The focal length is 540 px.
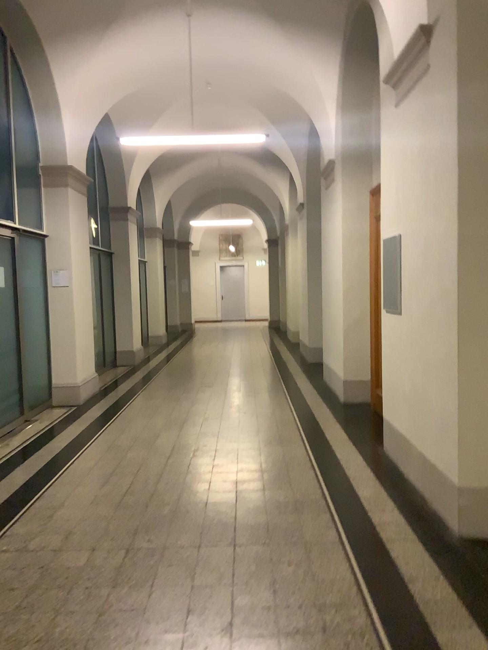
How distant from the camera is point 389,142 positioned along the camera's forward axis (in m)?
4.32

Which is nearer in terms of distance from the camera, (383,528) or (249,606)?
(249,606)

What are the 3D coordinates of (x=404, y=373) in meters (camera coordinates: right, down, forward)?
(1.22, 0.42, 4.08)

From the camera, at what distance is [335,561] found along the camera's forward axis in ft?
9.33

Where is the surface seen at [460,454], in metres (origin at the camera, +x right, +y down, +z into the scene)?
(1.23, 0.78, 3.07)

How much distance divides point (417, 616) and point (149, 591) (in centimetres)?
124

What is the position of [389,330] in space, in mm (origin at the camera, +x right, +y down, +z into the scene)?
(1231, 103, 4559)

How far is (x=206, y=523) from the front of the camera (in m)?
3.34

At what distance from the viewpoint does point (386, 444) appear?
4.73m

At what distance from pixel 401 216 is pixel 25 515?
3.32 metres

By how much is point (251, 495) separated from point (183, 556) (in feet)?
2.98

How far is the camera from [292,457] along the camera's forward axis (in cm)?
452

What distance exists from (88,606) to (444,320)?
240 cm

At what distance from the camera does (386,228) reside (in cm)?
441

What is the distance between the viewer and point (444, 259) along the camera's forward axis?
123 inches

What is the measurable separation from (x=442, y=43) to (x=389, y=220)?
1443 mm

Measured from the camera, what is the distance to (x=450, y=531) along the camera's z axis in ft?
10.2

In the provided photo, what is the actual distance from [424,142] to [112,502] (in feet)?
10.3

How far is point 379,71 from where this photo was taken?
4516mm
